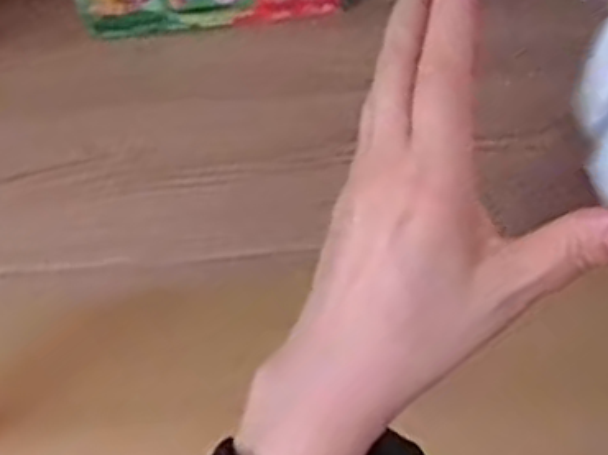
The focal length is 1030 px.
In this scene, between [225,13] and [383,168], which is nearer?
[383,168]

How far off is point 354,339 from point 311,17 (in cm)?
26.3

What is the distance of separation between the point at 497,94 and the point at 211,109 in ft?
0.512

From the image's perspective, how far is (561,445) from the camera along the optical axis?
763 mm

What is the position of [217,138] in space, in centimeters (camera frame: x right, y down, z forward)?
(-4.4, -4.6, 53.4)

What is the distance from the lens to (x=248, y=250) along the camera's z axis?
19.59 inches

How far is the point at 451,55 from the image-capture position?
344 mm

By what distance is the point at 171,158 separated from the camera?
1.739 feet

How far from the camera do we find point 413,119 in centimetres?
34.6

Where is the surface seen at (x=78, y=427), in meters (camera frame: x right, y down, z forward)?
(-0.168, 0.149, 0.785)

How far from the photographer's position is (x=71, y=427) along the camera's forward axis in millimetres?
784

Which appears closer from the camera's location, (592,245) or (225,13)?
(592,245)

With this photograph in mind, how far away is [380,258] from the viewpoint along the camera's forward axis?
33.7 cm

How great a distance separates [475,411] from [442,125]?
0.472 meters

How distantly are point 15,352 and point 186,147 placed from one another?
1.069ft

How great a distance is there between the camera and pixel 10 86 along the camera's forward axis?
54.5 centimetres

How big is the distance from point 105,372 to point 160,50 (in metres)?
0.314

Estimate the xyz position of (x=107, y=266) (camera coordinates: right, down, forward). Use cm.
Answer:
(-9.3, 1.8, 49.4)

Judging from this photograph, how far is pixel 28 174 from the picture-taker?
1.715 feet

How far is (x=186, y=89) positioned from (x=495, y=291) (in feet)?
0.853

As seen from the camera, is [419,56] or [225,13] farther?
[225,13]
